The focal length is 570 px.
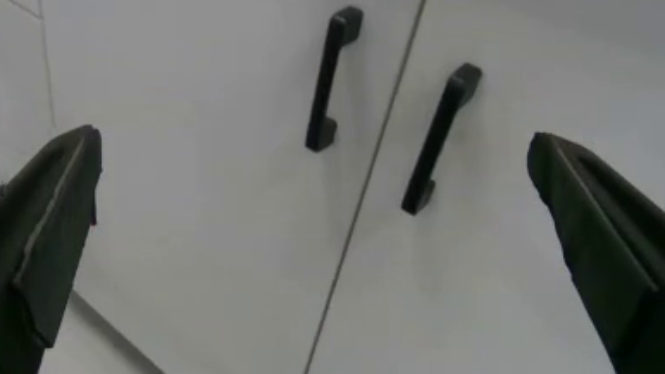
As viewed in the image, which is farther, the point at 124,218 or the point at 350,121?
the point at 124,218

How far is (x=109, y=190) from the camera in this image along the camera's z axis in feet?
2.034

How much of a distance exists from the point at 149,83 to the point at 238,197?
0.132 metres

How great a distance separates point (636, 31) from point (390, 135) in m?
0.161

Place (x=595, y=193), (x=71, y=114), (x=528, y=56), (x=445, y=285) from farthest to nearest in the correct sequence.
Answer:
(x=71, y=114), (x=445, y=285), (x=528, y=56), (x=595, y=193)

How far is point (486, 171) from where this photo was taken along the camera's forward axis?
0.366 m

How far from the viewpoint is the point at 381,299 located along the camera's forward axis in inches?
18.69

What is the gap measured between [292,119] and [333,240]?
4.27 inches

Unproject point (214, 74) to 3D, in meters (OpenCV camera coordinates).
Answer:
(-0.096, -0.091, 0.446)

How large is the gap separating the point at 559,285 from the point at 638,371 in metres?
0.295

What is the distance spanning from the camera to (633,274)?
9.5 centimetres

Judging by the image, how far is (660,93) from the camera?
289 millimetres

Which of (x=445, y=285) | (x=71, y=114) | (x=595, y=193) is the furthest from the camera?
(x=71, y=114)

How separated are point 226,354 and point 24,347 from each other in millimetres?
581

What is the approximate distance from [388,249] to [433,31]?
0.582 feet

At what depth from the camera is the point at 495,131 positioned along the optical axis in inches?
13.79

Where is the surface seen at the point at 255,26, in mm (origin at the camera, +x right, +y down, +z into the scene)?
(-56, -116, 400)

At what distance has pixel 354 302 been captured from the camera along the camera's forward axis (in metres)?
0.495

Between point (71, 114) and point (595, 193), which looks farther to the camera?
point (71, 114)

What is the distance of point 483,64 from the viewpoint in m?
0.332

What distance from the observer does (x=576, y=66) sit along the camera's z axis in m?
0.303

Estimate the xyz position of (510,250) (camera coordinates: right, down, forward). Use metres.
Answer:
(0.115, 0.041, 0.384)
